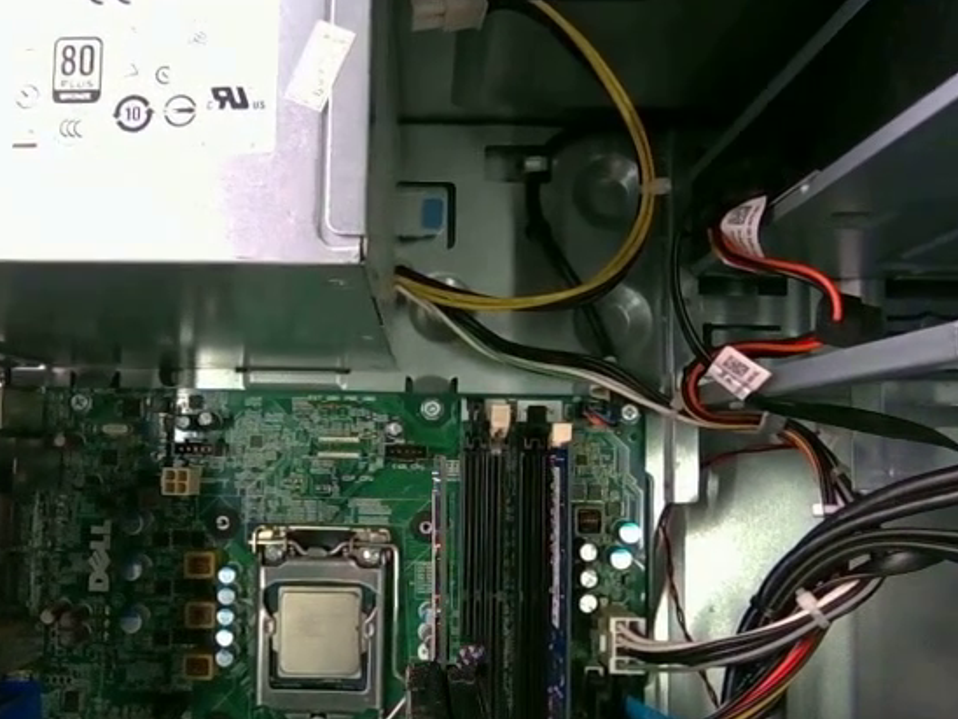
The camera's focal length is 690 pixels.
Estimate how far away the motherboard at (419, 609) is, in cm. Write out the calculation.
Actual span: about 22.5 cm
Edges: (34, 609), (645, 609)
Span in the image = 645 - 34 = 611 px
Distance from the camera = focal length * actual span / span in the image = 690 * 22.5 / 611 = 25.4 cm
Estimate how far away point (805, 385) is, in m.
0.171
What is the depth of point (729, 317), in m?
0.261
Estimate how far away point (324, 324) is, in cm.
17.4
